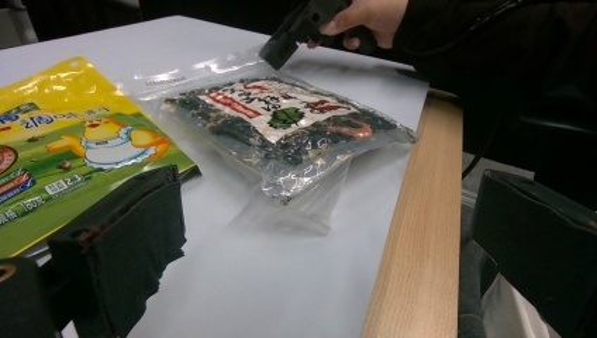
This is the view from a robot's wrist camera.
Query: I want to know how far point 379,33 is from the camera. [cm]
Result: 38.0
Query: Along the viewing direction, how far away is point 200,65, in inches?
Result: 15.8
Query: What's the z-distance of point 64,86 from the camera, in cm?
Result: 27.7
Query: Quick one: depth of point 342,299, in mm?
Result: 159
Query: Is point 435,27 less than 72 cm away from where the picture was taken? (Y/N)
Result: Y
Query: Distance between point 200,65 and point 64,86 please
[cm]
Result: 16.3
